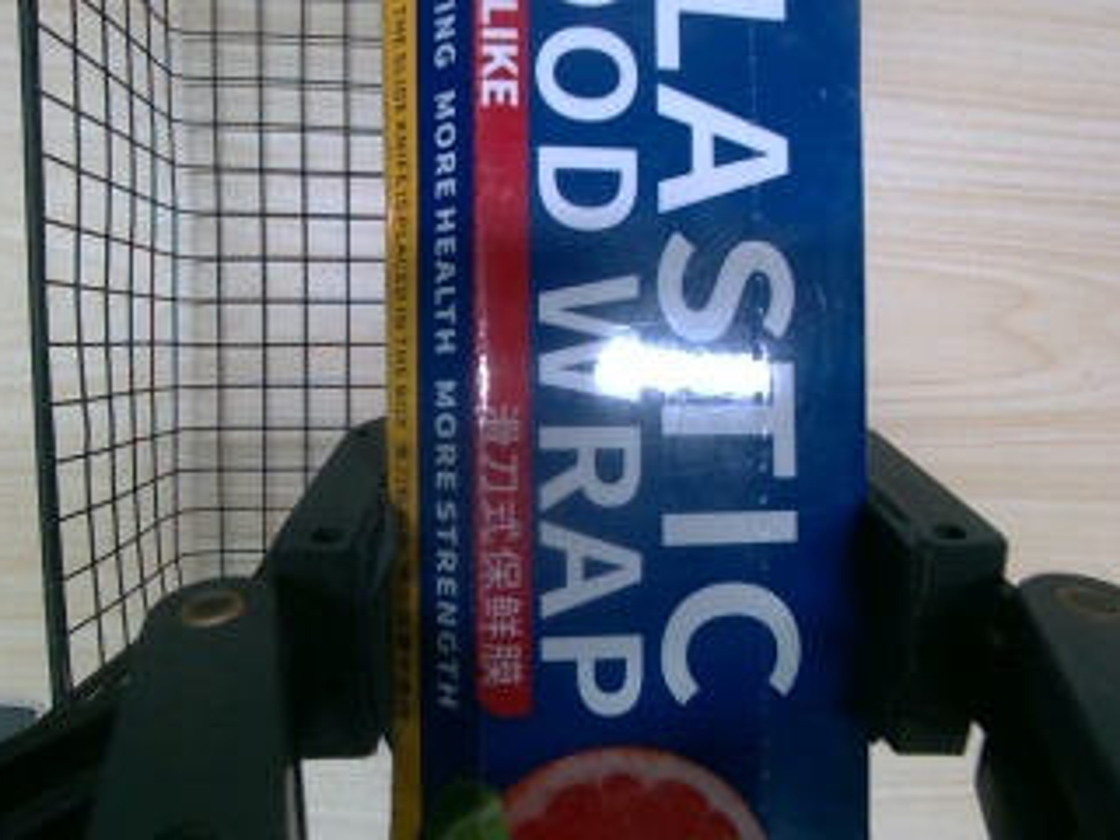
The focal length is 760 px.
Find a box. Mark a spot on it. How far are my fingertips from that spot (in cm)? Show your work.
Where the fingertips would meet: pixel (597, 470), depth ≈ 11.4 cm
Box: pixel (628, 425), depth ≈ 7.5 cm
Forward = object depth - fingertip depth = 7.5 - 11.4 = -3.9 cm
Right of the fingertips ≈ 0.0 cm
Down from the fingertips ≈ -0.7 cm
Total distance = sqrt(forward^2 + right^2 + down^2) = sqrt((-3.9)^2 + 0.0^2 + (-0.7)^2) = 4.0 cm
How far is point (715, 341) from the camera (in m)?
0.076
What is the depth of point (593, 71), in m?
0.076
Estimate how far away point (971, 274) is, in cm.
24.9
